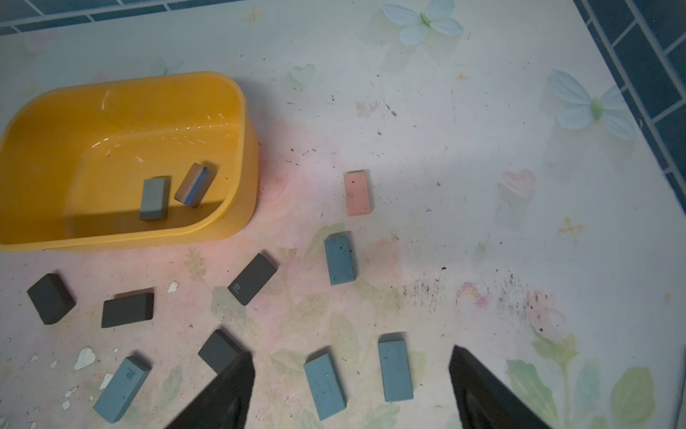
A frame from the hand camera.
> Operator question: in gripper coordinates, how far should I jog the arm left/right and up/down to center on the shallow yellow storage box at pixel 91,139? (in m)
Left 0.316 m; up 0.040 m
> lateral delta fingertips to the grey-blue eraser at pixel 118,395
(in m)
Left 0.211 m
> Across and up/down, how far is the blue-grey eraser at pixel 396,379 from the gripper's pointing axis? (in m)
Right 0.044 m; down 0.125 m
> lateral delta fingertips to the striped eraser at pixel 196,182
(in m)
Left 0.167 m
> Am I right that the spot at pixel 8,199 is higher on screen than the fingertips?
Yes
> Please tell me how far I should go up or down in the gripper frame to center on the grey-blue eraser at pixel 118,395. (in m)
Down 0.144 m
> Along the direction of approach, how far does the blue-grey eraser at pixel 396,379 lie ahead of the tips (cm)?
7.1 cm
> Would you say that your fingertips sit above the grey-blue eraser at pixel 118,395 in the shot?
Yes
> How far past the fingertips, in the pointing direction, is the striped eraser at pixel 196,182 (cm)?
19.2 cm
